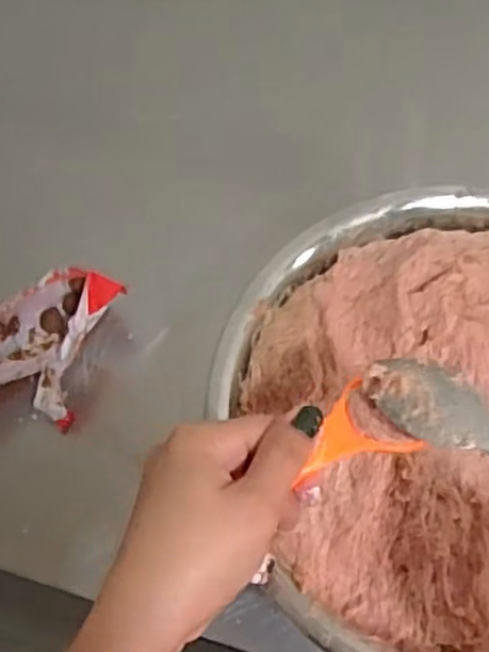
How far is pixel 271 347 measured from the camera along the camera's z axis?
0.438m

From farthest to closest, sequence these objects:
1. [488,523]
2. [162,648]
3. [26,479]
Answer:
[26,479]
[488,523]
[162,648]

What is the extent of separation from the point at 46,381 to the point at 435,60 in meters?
0.444

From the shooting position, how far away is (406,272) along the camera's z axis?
0.466 m

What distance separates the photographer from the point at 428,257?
18.53 inches

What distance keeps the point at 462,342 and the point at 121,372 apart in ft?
0.788

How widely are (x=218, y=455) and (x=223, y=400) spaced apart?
11.8 cm

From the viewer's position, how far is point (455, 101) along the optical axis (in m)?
0.695

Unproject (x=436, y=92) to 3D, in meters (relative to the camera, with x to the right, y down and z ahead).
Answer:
(0.163, -0.197, 0.698)

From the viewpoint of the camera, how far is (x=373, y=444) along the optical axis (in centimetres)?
32.0

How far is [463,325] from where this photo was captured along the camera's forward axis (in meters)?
0.452

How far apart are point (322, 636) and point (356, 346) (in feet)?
0.532

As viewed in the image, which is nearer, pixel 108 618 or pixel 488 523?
pixel 108 618

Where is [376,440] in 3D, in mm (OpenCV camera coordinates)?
(55, 48, 320)

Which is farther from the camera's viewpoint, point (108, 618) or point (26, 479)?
point (26, 479)

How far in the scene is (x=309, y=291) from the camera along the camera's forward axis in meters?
0.458

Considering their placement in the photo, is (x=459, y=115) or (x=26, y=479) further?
(x=459, y=115)

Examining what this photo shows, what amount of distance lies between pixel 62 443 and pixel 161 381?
82 mm

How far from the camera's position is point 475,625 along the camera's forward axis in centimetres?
39.5

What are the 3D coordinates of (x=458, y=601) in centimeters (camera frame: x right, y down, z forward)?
(11.4, 14.7, 40.2)

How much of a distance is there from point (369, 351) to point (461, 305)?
0.224 feet

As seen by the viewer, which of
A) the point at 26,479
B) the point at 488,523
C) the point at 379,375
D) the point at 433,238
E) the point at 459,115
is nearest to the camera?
the point at 379,375

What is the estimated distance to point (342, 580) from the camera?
1.354ft
